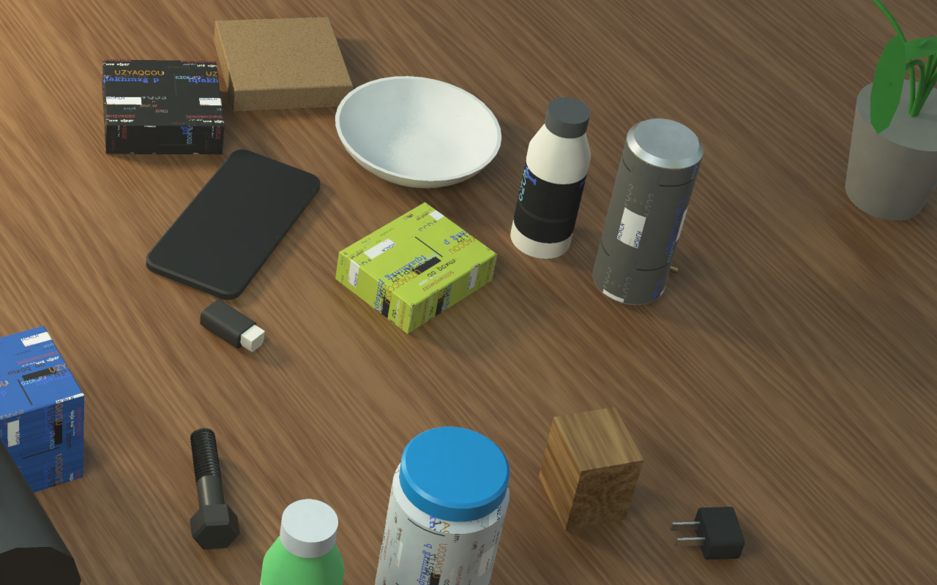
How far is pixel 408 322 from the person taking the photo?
1333 mm

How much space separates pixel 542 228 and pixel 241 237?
0.704 feet

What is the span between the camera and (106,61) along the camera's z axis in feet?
4.820

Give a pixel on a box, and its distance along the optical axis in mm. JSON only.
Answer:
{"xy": [416, 267], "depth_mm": 1352}

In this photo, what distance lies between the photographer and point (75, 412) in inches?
45.73

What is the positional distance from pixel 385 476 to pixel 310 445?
2.09 inches

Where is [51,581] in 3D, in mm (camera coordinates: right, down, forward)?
(-199, 138, 933)

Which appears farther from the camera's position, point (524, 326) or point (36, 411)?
point (524, 326)

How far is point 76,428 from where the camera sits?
117.2 centimetres

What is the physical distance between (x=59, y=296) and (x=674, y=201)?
421 millimetres

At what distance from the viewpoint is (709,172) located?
1521 millimetres

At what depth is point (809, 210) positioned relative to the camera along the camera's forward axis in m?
1.505

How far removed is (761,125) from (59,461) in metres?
0.667

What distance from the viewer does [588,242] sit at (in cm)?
143.9

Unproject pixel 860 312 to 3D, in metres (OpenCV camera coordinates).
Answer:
(0.286, 0.015, 1.425)

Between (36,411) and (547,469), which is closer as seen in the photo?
(36,411)

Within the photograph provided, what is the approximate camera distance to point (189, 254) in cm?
135.6

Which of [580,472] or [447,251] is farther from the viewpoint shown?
[447,251]

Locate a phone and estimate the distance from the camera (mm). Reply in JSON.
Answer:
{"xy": [233, 224], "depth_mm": 1385}
